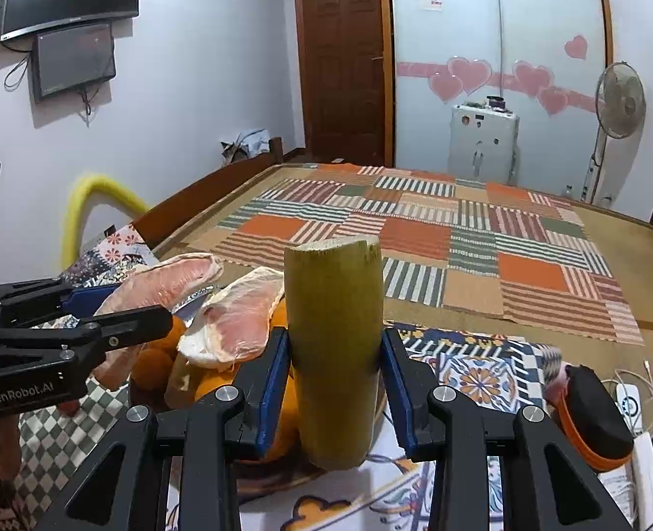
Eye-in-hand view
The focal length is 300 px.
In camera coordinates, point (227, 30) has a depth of 5 feet.
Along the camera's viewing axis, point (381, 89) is 7 feet out.
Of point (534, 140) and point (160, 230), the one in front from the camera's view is point (160, 230).
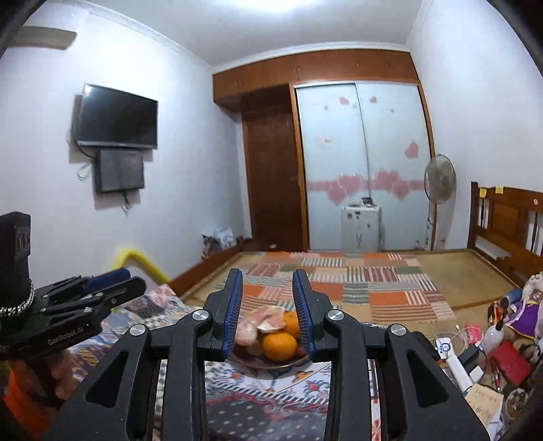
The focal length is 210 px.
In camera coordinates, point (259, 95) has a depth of 8 feet.
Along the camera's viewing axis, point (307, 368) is 1 foot out.
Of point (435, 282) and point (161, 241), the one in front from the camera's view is point (435, 282).
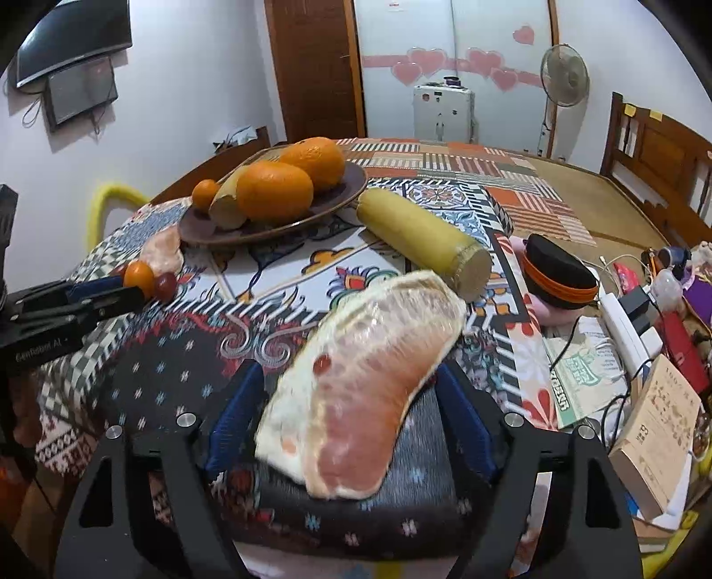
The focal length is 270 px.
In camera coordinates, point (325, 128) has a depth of 8 feet.
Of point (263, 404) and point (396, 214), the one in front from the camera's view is point (263, 404).
